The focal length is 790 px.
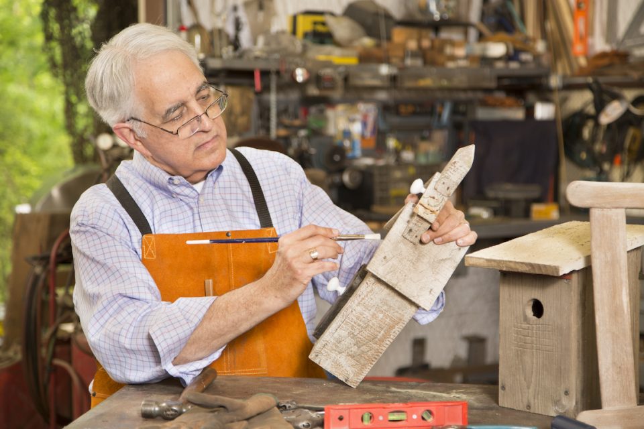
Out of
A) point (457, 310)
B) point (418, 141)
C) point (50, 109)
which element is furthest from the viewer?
point (50, 109)

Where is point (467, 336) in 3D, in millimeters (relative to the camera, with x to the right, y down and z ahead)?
(837, 706, 4547)

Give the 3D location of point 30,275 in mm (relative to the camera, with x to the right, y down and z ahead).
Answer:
(-1384, 288, 3744)

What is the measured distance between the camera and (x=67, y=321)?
3.98 m

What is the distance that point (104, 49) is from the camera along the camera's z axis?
2.12m

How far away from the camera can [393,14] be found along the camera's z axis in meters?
5.74

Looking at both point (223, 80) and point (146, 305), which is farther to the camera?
point (223, 80)

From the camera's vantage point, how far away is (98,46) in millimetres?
5359

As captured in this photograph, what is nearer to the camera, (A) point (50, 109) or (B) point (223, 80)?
(B) point (223, 80)

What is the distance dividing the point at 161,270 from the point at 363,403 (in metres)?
0.71

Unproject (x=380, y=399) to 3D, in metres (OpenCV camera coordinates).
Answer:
(0.13, 0.40, 1.72)

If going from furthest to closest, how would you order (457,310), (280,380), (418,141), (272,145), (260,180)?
1. (418,141)
2. (457,310)
3. (272,145)
4. (260,180)
5. (280,380)

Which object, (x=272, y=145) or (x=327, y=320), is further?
(x=272, y=145)

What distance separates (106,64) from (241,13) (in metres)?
3.11

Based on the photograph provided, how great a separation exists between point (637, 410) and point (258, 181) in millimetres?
1225

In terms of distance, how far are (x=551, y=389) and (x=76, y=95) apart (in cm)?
509

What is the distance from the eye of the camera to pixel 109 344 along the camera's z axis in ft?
6.16

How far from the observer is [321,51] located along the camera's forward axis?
5.13m

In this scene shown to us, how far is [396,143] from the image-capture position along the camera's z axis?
18.5ft

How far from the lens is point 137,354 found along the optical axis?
1.87 meters

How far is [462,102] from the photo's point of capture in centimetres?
588

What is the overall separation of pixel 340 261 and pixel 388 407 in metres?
0.81

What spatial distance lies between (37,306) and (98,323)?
1930mm
